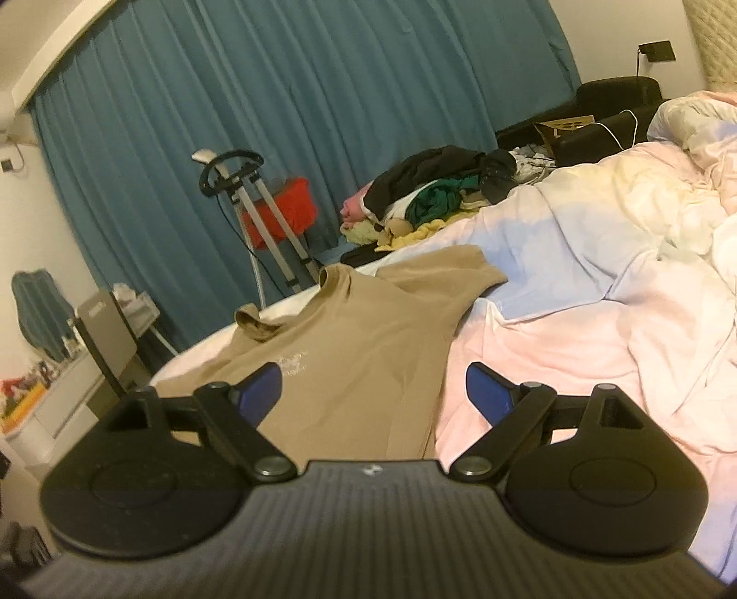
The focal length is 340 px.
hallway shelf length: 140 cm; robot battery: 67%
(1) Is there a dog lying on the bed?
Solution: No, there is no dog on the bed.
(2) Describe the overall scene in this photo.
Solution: This is a bedroom seen past a black gripper, with a tan garment spread out on a bed covered in soft pink, blue and cream bedding. A pile of mixed clothes lies at the far side of the bed, in front of long blue curtains. At the left there is a white table with a mirror and a chair.
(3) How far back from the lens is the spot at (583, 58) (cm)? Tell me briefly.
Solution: The spot at (583, 58) sits about 128 cm away.
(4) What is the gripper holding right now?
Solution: Nothing; its jaws are open.
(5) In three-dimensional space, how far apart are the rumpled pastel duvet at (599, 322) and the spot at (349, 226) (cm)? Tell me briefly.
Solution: Somewhere around 128 cm.
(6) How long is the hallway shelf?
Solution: 140 cm
